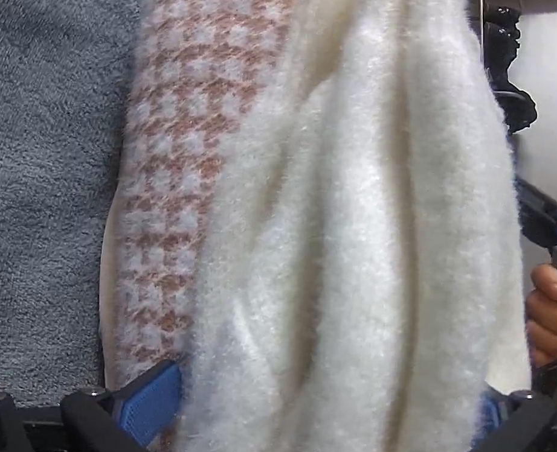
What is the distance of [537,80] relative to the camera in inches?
50.54

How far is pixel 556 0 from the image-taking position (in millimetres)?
1243

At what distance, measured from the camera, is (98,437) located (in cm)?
7.9

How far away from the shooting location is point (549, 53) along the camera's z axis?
1.264 meters

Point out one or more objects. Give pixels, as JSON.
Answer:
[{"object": "cream fleece garment", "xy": [365, 225]}, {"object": "pink houndstooth garment", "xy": [208, 116]}]

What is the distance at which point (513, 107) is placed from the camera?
3.971ft

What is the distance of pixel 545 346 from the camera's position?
1.028ft

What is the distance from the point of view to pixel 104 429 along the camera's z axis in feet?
0.269

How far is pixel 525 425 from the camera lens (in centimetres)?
7.8
